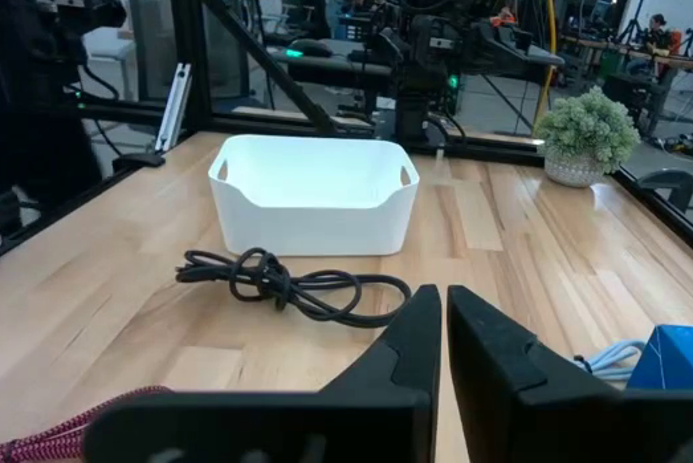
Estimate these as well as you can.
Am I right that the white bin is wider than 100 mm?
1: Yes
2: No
1

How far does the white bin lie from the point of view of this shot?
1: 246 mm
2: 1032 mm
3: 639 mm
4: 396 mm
4

